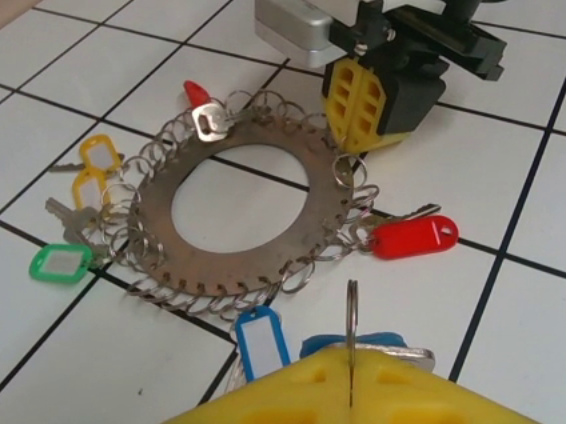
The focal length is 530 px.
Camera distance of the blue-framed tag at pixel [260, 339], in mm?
259 millimeters
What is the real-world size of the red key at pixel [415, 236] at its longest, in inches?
2.0 inches
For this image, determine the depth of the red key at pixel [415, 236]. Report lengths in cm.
28.2 centimeters
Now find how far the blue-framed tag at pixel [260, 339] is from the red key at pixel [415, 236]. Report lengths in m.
0.096 meters
